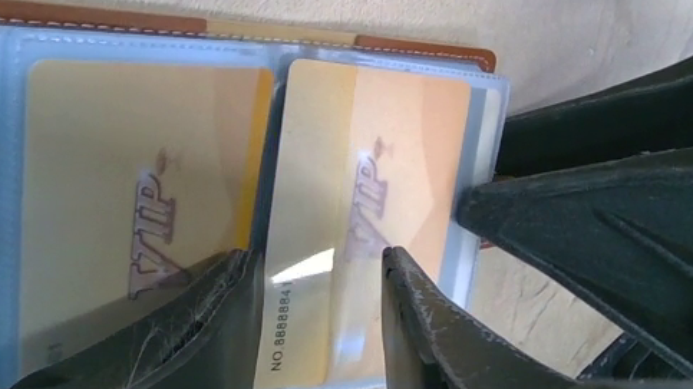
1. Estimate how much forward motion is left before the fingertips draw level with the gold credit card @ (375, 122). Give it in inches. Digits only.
1.3
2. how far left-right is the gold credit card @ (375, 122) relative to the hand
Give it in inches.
0.5 right
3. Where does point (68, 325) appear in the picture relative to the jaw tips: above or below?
below
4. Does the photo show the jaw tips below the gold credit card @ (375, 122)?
yes
